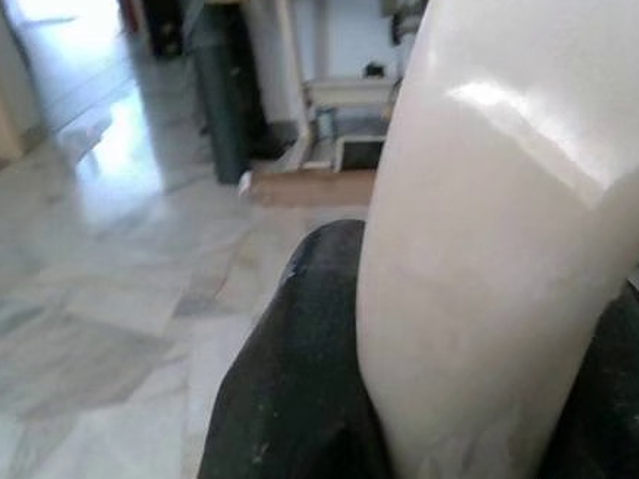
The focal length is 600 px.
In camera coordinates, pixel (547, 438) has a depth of 6 centimeters.
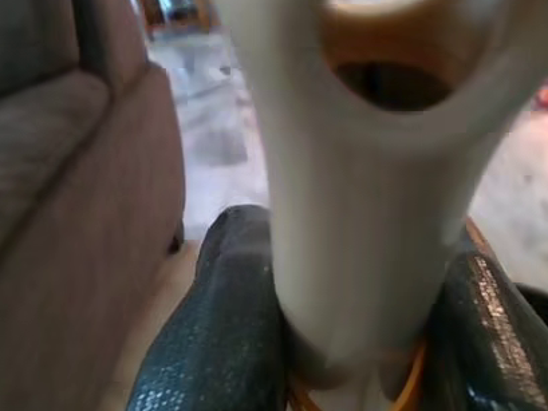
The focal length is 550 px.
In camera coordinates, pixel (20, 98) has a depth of 87 centimeters.
